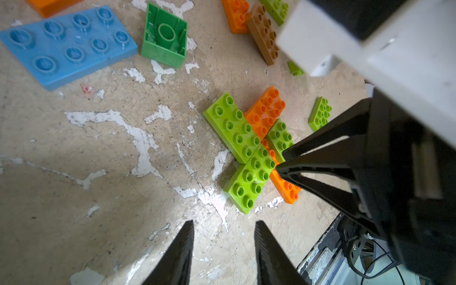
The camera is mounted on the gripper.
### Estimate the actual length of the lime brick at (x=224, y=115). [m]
Roughly 0.061 m.

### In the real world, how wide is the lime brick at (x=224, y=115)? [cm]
Something like 3.2 cm.

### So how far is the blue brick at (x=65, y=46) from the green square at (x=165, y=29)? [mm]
That's roughly 66 mm.

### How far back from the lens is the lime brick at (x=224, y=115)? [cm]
Close to 15.1 cm.

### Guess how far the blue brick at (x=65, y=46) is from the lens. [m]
Somewhere near 0.100 m.

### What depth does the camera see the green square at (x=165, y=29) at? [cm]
12.8 cm or so.

